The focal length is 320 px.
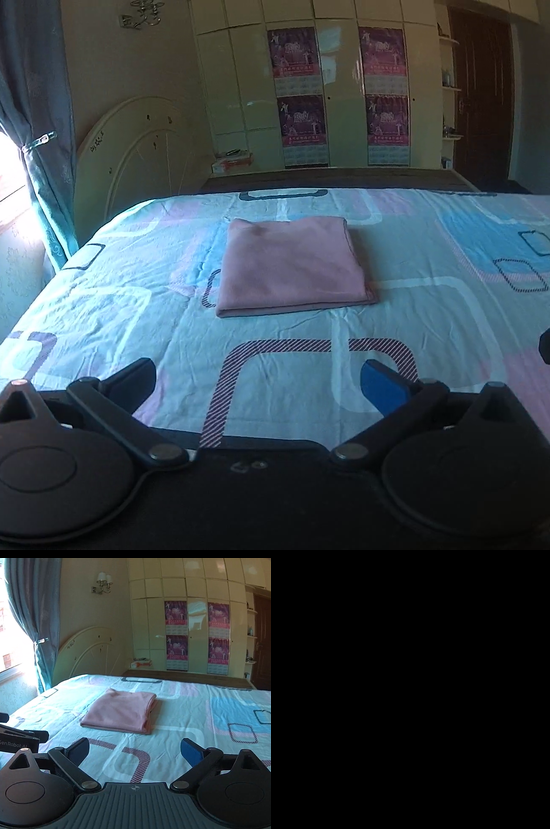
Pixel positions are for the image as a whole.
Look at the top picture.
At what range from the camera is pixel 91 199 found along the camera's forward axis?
1047mm

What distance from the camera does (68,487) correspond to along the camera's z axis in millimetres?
39

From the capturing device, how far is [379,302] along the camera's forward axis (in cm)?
48.7

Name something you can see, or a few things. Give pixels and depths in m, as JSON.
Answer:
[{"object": "pink garment", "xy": [293, 268], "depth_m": 0.543}, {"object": "bed sheet", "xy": [416, 296], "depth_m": 0.486}]

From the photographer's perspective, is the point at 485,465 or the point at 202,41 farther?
the point at 202,41

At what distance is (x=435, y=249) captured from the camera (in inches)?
23.81

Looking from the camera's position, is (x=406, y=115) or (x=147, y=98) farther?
(x=406, y=115)

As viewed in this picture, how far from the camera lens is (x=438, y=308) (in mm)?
453

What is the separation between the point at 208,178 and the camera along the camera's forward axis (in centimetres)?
242.2

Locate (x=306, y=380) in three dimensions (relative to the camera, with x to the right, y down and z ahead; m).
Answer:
(0.040, 0.132, 0.380)

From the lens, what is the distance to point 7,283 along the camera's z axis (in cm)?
75.6

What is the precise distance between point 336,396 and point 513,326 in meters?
0.323

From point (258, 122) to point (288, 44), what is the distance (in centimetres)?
77.7

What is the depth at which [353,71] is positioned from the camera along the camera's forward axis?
7.371 feet

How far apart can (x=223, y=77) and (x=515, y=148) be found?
3373 millimetres

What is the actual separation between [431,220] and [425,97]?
2.378 meters

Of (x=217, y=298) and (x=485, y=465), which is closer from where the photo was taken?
(x=485, y=465)

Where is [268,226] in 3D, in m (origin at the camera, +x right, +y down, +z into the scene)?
(-0.012, -0.104, 0.673)
